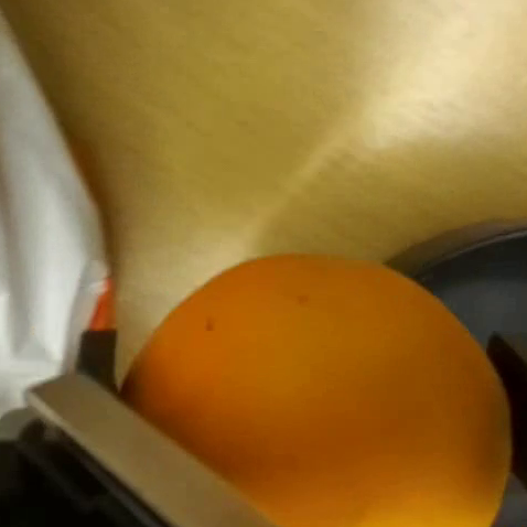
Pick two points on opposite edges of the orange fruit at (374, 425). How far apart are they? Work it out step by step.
Actual size ~ 6.0 cm
Endpoints: (202, 287), (492, 520)
Apparent size = sqrt((492 - 202)**2 + (520 - 287)**2) = 372 px
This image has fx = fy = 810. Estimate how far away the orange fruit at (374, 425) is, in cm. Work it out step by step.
Depth = focal length * actual size / apparent size = 810 * 6.0 / 372 = 13.1 cm
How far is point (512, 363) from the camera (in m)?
0.155
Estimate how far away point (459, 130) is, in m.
0.269
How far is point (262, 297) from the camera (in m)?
0.137
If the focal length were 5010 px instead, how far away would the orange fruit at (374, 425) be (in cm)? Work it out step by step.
Depth = focal length * actual size / apparent size = 5010 * 6.0 / 372 = 80.8 cm
